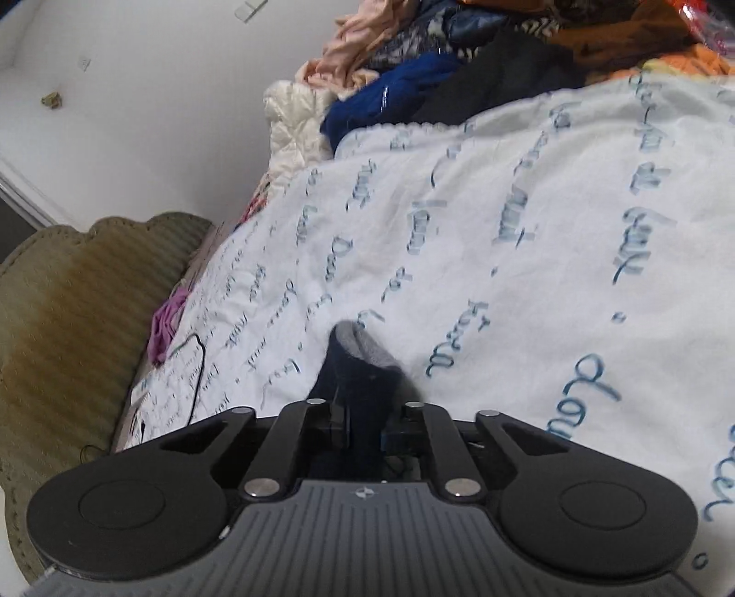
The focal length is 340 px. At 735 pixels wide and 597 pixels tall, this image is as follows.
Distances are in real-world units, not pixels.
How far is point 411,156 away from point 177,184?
2.027 m

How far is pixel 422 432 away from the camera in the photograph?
86mm

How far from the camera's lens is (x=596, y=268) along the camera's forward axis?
0.345 ft

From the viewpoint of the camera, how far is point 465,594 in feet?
0.107

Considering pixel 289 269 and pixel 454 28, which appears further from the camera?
pixel 454 28

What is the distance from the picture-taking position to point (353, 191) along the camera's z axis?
9.89 inches

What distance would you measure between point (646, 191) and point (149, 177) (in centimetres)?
228.4

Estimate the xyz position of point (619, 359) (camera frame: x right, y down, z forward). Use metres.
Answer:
(0.081, 0.016, 0.085)

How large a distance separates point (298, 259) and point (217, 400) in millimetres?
151

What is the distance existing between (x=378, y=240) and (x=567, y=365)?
0.455 ft

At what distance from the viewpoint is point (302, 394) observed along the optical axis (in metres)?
0.193

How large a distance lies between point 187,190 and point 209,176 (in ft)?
0.626

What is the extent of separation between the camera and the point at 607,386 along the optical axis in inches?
3.33

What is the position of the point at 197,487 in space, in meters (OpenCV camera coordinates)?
(-0.031, 0.034, 0.052)

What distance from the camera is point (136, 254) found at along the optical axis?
138.5 cm

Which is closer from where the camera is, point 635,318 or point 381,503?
point 381,503

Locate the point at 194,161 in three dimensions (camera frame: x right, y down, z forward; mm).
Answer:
(-973, -839, 1666)

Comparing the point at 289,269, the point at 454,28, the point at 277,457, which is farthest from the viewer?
the point at 454,28

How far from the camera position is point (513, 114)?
0.178m

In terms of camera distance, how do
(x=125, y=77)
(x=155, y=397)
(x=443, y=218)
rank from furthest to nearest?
(x=125, y=77)
(x=155, y=397)
(x=443, y=218)

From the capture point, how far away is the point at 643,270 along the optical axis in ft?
0.296

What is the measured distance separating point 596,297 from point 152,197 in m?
2.154
